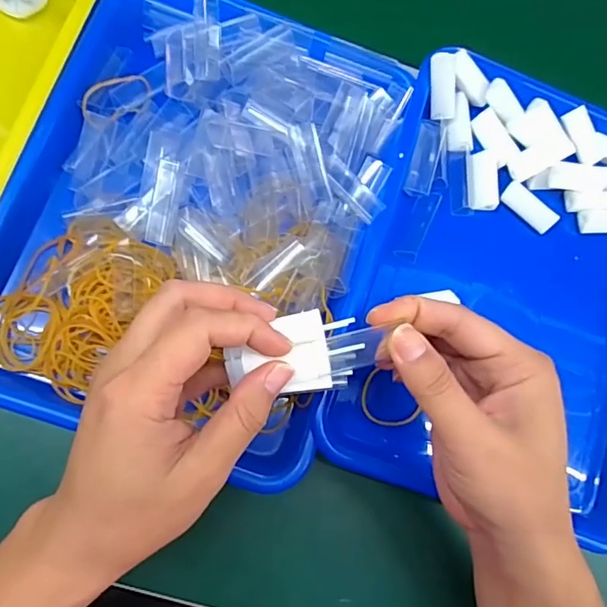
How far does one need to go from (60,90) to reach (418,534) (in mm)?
395

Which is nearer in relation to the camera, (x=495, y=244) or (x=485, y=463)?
(x=485, y=463)

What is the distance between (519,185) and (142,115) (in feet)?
0.962

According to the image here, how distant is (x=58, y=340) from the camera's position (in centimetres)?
32.2

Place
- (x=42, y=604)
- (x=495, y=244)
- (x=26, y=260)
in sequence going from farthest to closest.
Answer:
(x=495, y=244) → (x=26, y=260) → (x=42, y=604)

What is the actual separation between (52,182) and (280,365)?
22.4 cm

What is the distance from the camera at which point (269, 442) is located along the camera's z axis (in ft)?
1.155

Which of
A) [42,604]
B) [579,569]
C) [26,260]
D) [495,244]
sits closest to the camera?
[42,604]

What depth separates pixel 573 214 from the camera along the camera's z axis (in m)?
0.422

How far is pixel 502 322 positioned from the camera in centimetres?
39.8

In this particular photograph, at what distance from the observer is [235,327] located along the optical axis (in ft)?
0.783

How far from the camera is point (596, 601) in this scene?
271mm

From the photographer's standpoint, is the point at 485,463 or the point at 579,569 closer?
the point at 485,463

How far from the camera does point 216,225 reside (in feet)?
1.188

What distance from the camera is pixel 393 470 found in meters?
0.351

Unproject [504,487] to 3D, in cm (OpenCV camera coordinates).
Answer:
(9.7, 8.9, 24.3)

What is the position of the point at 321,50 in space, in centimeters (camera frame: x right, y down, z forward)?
(1.3, -19.0, 38.7)

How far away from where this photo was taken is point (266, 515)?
0.354 metres

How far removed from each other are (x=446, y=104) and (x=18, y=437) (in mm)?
395

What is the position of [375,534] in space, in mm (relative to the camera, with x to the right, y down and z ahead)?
(51, 164, 355)

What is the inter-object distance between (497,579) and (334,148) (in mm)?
297

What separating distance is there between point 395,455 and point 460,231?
18.1cm

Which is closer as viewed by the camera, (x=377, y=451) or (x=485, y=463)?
(x=485, y=463)
